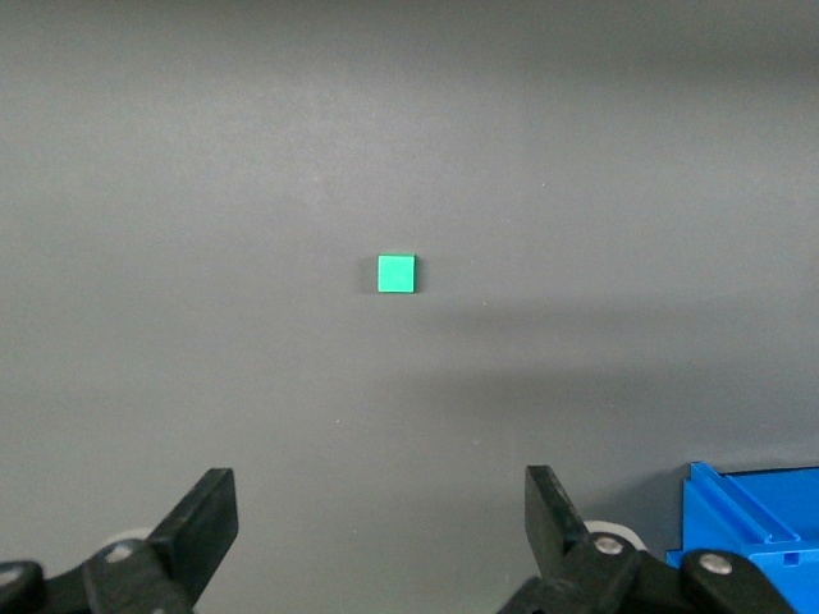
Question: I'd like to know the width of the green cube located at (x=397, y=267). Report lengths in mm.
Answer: roughly 36 mm

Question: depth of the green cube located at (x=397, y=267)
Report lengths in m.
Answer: roughly 0.500 m

